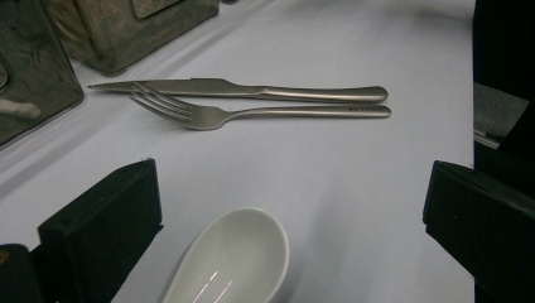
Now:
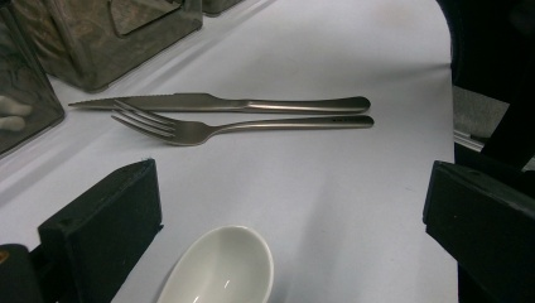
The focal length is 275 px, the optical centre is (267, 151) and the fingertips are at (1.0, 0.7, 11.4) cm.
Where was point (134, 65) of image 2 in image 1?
[151, 49]
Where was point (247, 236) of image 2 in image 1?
[262, 218]
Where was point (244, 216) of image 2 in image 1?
[256, 201]
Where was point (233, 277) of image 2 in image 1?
[246, 263]
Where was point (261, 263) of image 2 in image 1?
[276, 246]
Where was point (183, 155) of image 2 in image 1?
[198, 140]
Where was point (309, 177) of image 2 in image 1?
[324, 165]
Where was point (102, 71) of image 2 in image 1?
[121, 55]
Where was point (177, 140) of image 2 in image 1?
[193, 124]
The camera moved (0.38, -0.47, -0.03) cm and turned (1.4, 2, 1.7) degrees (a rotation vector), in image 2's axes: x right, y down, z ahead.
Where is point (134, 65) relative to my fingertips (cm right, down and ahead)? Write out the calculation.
Same point in image 1: (151, 49)
Lens distortion: small
With the camera's turn undone = (151, 49) rotated by (-1.4, -2, -1.7) degrees = (138, 59)
Shift in y = 59 - 65 = -6 px, too small to triangulate
Depth ≈ 23.3 cm
Right of the camera ≈ -11.4 cm
Down from the camera ≈ -7.4 cm
From the fingertips = (right, down, depth) - fingertips = (-11.4, -7.4, 23.3) - (1.0, 0.7, 11.4) = (-12.4, -8.1, 11.9) cm
Between the fingers? no
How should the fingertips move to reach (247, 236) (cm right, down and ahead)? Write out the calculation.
Same point in image 1: (262, 218)
Lens distortion: small
With the camera's turn undone = (262, 218) rotated by (-1.4, -2, -1.7) degrees = (254, 226)
Shift in y = 226 - 236 = -10 px
Pixels from centre = 226 - 151 = 75 px
Depth = (focal length * move down - pixels from centre * move ahead) / shift = (275 * (-0.47) - 75 * (-0.03)) / (-10) = (-129.25 - (-2.25)) / (-10) = -127 / (-10) = 12.7 cm
Right of the camera = (x - centre x) * depth / focal length = (247 - 267) * 12.7 / 275 = -0.9 cm
Down from the camera = (y - centre y) * depth / focal length = (236 - 151) * 12.7 / 275 = 3.9 cm
From the fingertips = (right, down, depth) - fingertips = (-0.9, 3.9, 12.7) - (1.0, 0.7, 11.4) = (-1.9, 3.2, 1.3) cm
Between the fingers? no
